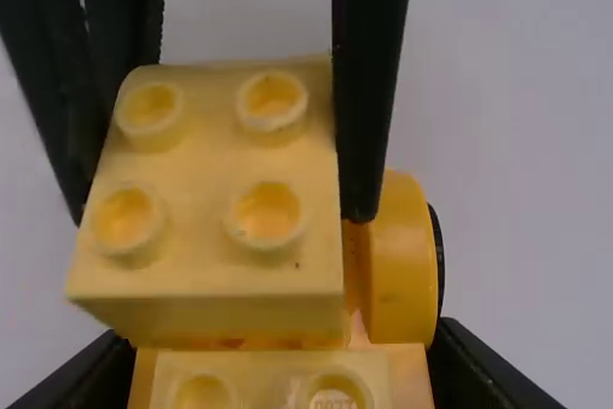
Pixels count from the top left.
Which way is the pale yellow studded brick at pixel x=269, y=408 from the fingertips, left or right, and how far (cm)? Just the number. Count right as positive.
-0.2
